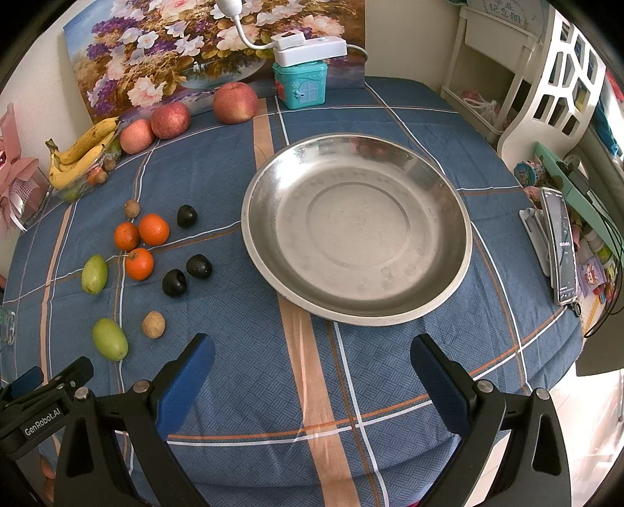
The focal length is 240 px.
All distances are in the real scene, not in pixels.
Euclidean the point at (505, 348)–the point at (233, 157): 0.407 meters
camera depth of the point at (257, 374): 0.186 meters
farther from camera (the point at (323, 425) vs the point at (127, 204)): the point at (127, 204)
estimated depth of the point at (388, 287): 0.216 meters
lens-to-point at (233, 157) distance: 0.290 meters
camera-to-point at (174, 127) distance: 0.313 meters
